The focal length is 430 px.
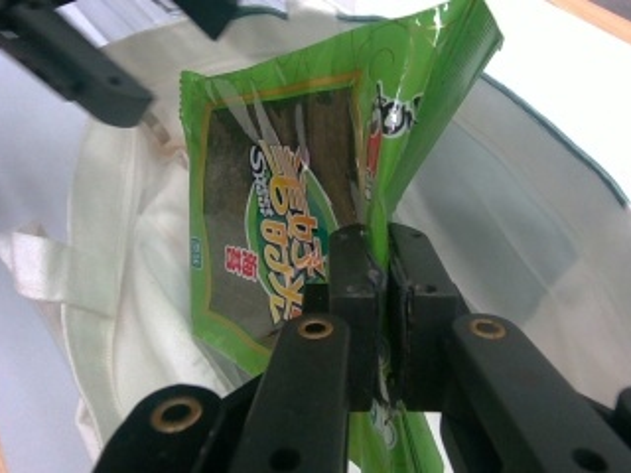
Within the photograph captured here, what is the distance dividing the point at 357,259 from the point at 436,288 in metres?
0.018

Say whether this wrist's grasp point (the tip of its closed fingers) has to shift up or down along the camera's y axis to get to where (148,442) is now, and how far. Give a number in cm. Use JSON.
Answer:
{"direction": "down", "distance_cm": 1.8}

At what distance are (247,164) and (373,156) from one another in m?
0.068

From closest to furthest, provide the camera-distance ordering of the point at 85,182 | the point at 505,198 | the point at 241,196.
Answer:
the point at 241,196 → the point at 505,198 → the point at 85,182

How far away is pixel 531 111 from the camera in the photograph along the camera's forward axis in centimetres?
14.0

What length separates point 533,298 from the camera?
0.620ft

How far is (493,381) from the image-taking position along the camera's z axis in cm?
5.7

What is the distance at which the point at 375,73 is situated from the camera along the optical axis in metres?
0.090

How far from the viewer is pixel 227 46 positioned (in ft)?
0.735

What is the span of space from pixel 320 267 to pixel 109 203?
0.140m

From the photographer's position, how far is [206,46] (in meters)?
0.224

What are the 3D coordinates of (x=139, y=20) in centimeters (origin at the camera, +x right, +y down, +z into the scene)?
(-16.1, -19.8, 39.8)

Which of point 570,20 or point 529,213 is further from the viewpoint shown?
point 570,20

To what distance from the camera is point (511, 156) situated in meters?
0.161

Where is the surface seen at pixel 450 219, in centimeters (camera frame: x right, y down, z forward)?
(6.6, -0.8, 20.6)

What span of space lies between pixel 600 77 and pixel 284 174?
31.3cm

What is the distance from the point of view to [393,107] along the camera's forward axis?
0.086m

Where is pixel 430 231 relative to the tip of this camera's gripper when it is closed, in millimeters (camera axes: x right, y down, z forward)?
(43, -9, 99)

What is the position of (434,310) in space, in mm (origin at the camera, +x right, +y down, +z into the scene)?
(21, 13, 73)

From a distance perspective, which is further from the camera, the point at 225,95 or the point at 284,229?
the point at 225,95

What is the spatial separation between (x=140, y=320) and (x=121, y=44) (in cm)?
13.9

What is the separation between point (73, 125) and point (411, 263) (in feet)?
1.119

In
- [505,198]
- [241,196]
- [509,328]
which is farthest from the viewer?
[505,198]

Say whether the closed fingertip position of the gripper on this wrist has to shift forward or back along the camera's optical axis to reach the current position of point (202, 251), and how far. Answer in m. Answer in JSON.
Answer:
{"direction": "forward", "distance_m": 0.064}

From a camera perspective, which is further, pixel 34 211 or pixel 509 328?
pixel 34 211

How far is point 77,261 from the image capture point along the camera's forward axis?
0.590 ft

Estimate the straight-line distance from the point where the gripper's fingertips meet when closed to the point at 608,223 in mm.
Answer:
77
